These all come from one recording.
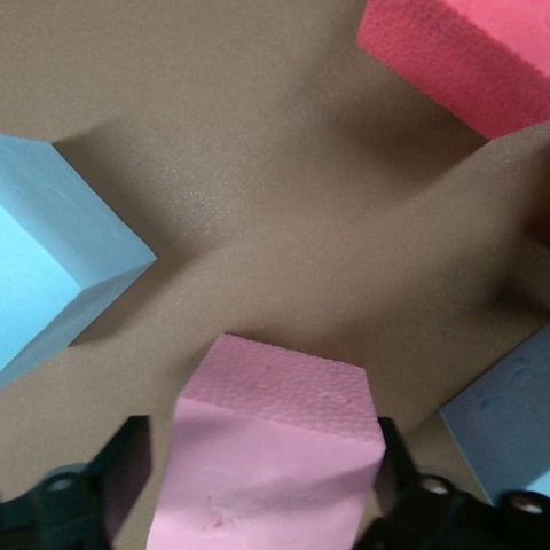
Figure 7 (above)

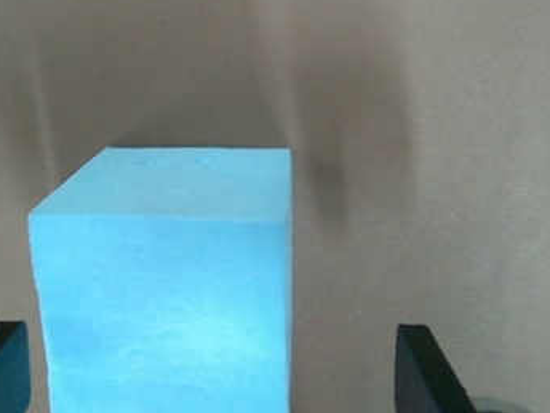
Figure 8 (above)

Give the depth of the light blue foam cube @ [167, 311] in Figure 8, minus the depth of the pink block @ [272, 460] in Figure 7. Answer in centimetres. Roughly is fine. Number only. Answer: 2
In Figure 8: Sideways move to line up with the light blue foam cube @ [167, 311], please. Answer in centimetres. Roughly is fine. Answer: 1 left
